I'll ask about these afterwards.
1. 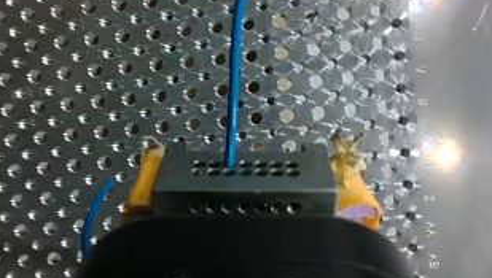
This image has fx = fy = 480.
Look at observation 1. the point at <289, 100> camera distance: 31 centimetres
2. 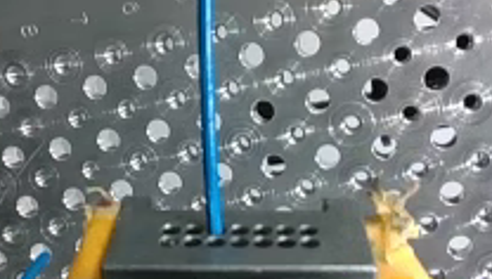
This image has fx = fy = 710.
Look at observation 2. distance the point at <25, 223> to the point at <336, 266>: 21 centimetres
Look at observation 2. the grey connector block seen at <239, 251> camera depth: 11 centimetres
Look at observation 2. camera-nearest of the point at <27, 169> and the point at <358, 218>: The point at <358, 218>
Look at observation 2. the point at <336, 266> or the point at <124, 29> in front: The point at <336, 266>
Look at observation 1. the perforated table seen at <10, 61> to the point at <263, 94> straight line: 17 centimetres
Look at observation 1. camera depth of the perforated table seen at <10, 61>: 32 centimetres
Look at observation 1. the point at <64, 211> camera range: 32 centimetres
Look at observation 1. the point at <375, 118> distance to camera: 31 centimetres
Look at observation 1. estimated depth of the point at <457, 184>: 31 centimetres
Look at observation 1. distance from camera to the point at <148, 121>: 32 centimetres
